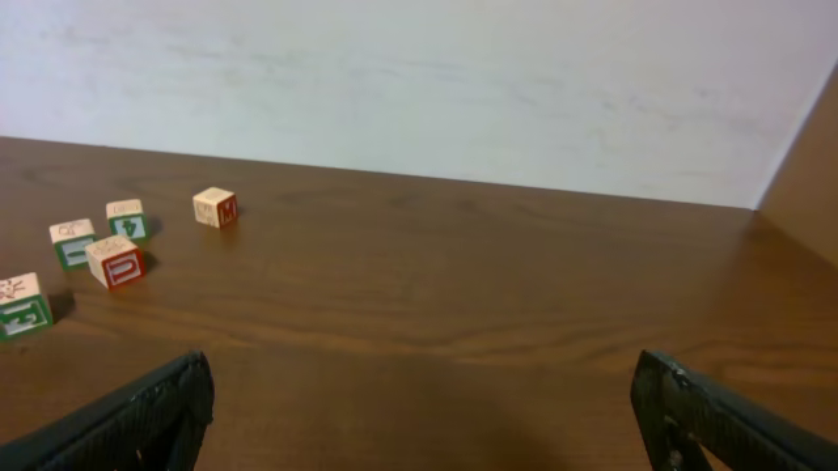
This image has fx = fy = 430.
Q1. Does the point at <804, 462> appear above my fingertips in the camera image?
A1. No.

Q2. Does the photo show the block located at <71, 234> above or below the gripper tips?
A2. Above.

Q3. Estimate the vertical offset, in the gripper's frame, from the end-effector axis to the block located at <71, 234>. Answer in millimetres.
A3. Down 80 mm.

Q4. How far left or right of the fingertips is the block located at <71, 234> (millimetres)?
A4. Left 298 mm.

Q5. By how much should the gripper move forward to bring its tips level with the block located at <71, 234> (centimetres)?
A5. 26 cm.

